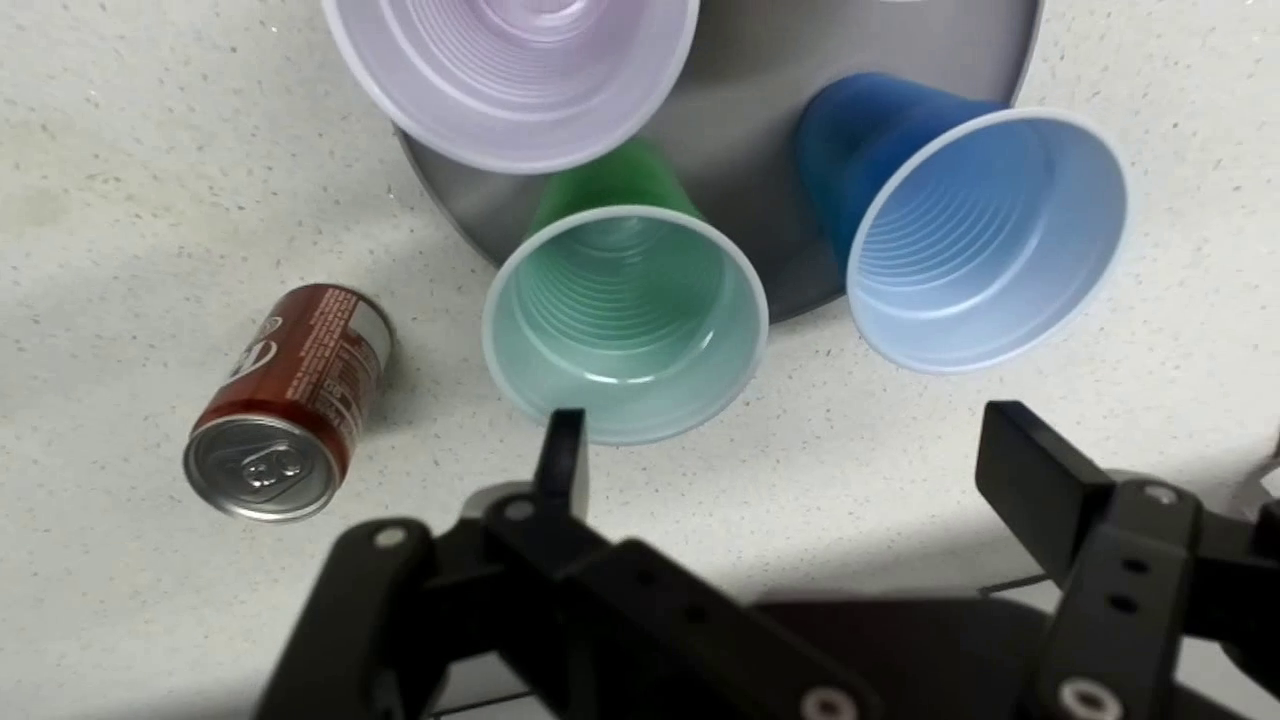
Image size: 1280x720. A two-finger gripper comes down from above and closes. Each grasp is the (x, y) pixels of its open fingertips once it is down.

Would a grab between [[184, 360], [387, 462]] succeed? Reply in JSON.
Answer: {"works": true}

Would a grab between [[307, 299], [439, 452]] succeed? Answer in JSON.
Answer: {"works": false, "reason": "slips"}

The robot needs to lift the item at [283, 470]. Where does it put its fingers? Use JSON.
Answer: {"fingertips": [[188, 381], [379, 455]]}

